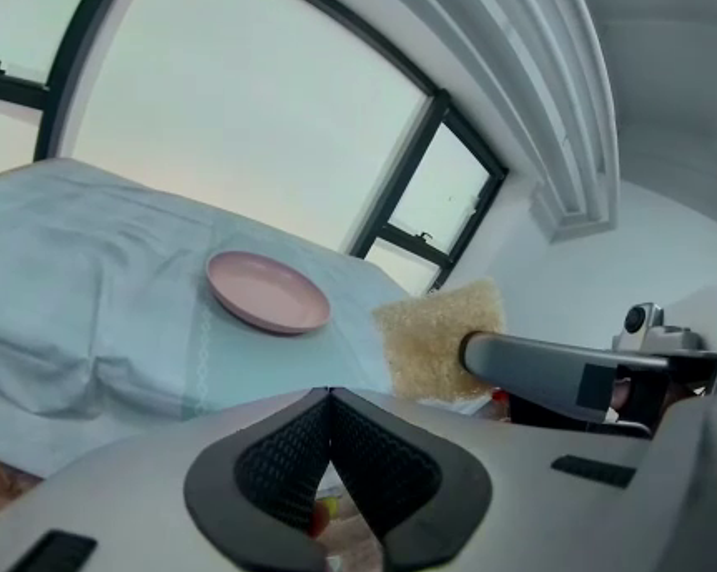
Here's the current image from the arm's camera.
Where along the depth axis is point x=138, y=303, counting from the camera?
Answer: 26.8 centimetres.
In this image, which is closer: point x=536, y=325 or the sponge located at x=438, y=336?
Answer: The sponge located at x=438, y=336.
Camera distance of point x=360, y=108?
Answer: 111.4 centimetres.
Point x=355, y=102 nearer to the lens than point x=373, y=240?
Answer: Yes.
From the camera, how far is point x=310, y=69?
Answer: 90.6 centimetres.
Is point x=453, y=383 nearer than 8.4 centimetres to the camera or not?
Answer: No.
